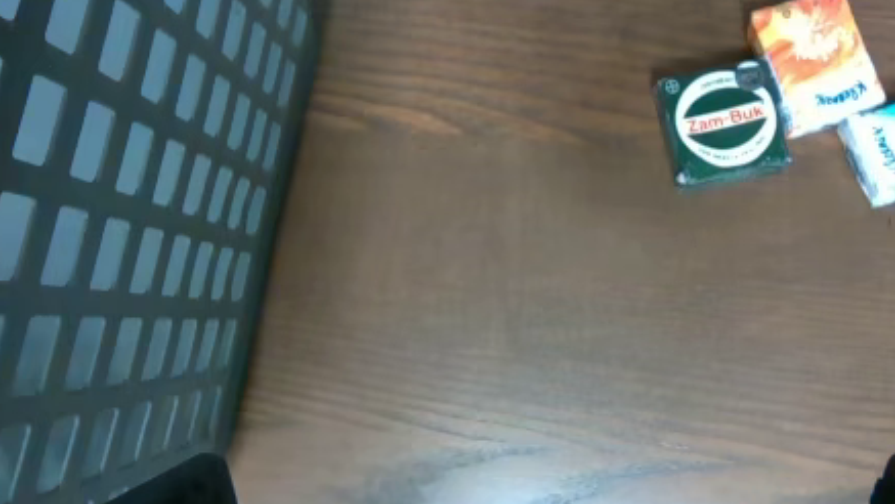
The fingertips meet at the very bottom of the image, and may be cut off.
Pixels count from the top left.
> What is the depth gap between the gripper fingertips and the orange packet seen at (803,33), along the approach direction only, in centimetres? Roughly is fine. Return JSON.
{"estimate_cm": 32}
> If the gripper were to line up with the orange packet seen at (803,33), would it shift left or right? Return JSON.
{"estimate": "right"}
